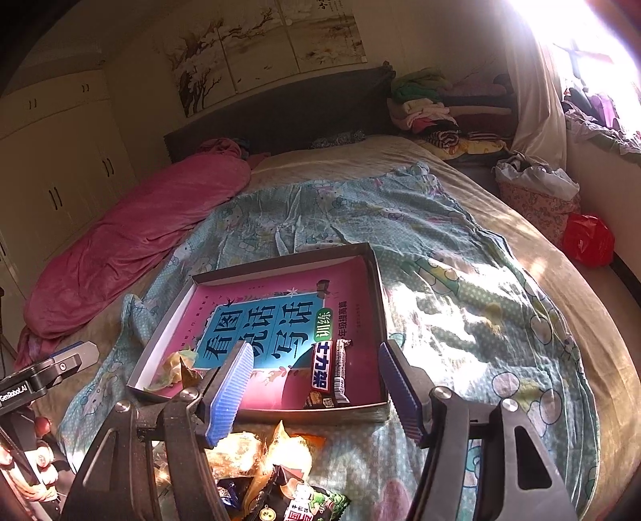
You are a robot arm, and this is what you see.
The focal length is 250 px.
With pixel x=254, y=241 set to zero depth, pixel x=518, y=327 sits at -12 inches.
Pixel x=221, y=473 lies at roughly 5 inches from the camera.
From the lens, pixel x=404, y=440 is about 6 inches away.
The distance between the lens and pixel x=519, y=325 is 8 inches.
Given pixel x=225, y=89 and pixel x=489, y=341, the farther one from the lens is pixel x=225, y=89.
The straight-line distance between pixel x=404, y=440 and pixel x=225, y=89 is 102 inches.
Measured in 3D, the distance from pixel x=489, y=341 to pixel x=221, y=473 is 11 inches.
